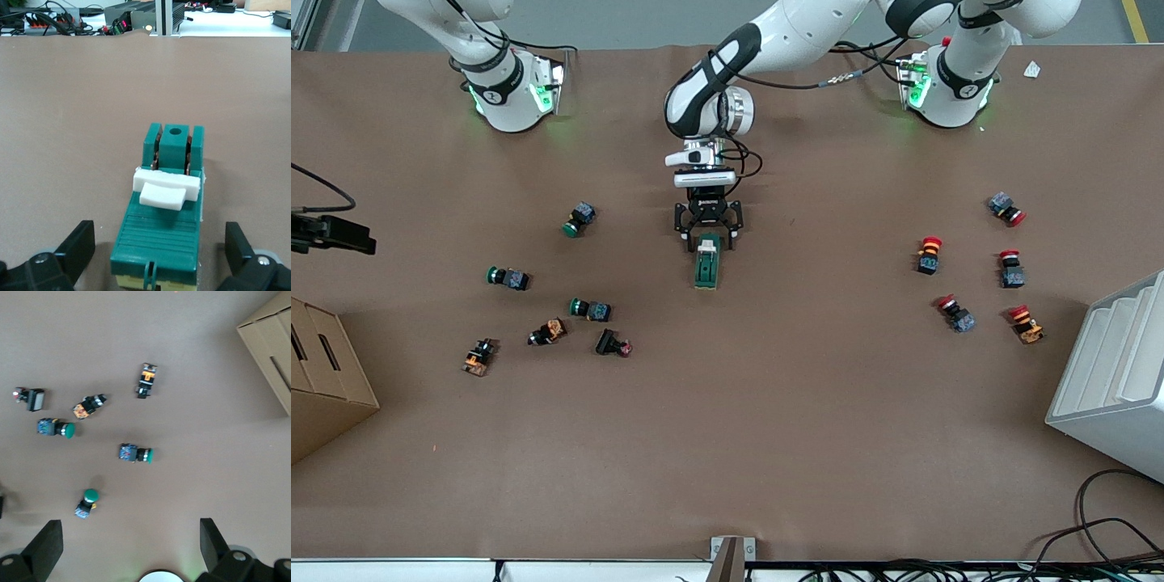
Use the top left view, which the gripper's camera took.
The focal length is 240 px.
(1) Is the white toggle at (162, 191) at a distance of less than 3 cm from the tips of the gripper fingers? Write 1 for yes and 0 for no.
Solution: 0
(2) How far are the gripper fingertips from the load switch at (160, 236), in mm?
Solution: 44 mm.
